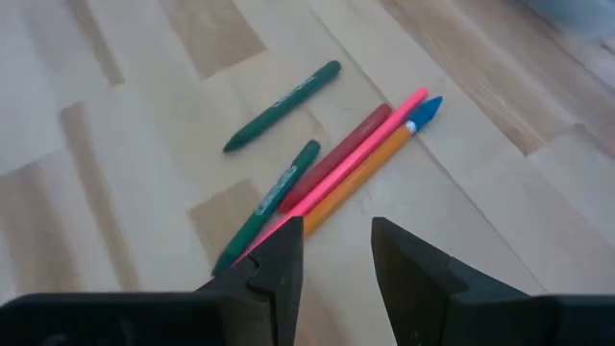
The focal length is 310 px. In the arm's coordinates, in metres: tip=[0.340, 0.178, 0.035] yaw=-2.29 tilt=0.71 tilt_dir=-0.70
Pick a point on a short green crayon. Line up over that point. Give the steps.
Short green crayon: pixel (285, 104)
Where the gripper would land: (331, 247)
Gap right in the image ≈ -0.026 m
Gap up in the image ≈ 0.084 m
Image right, in the arm's axes = (cos(yaw), sin(yaw)) = (cos(-2.29), sin(-2.29)) = (-0.659, -0.752)
Image up, in the arm's axes = (-sin(yaw), cos(yaw)) = (0.752, -0.659)
Move = gap right · image right + gap up · image up = -0.026 · (-0.659, -0.752) + 0.084 · (0.752, -0.659) = (0.080, -0.036) m
New position = tip + move = (0.340, 0.178) + (0.080, -0.036) = (0.420, 0.142) m
Length of the move = √(0.080² + (-0.036)²) = 0.088 m
Lined up to begin with (within 0.02 m)? 0.088 ≥ 0.02, so no
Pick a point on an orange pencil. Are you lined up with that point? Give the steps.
Orange pencil: pixel (364, 171)
Where the gripper would land: (331, 247)
Gap right in the image ≈ 0.018 m
Gap up in the image ≈ 0.040 m
Image right, in the arm's axes = (cos(yaw), sin(yaw)) = (cos(-2.29), sin(-2.29)) = (-0.659, -0.752)
Image up, in the arm's axes = (-sin(yaw), cos(yaw)) = (0.752, -0.659)
Move = gap right · image right + gap up · image up = 0.018 · (-0.659, -0.752) + 0.040 · (0.752, -0.659) = (0.018, -0.040) m
New position = tip + move = (0.340, 0.178) + (0.018, -0.040) = (0.358, 0.138) m
Length of the move = √(0.018² + (-0.040)²) = 0.044 m
Lined up (within 0.02 m)? 0.044 ≥ 0.02, so no
